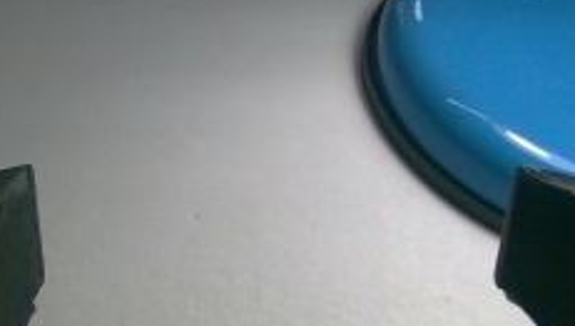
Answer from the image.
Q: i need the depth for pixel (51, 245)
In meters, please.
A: 0.136 meters
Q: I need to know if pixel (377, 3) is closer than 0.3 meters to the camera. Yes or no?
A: yes
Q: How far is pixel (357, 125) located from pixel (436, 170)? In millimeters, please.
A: 30 millimeters
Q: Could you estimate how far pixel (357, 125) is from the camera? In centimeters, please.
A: 18.5 centimeters
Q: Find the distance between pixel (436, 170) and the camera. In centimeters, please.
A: 17.2 centimeters
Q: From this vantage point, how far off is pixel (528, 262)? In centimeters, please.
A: 9.2 centimeters
